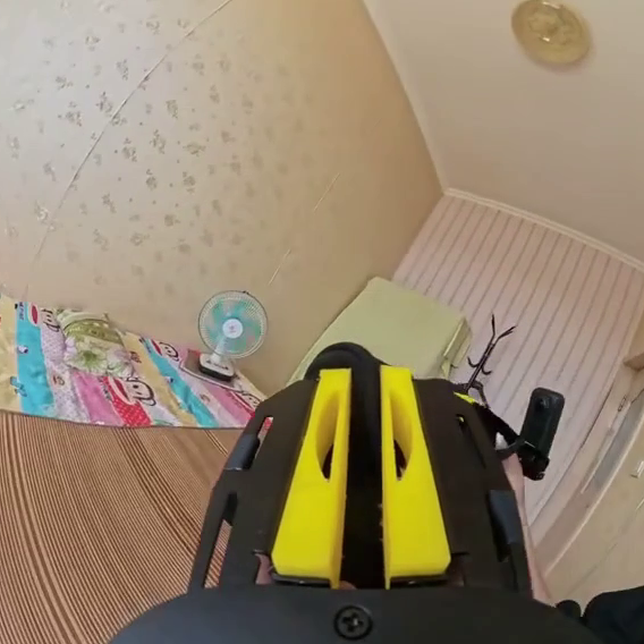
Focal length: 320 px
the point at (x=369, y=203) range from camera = 2.56 metres
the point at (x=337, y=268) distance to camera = 2.61 metres
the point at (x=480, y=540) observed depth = 0.05 metres
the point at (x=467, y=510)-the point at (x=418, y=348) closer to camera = The point at (x=467, y=510)
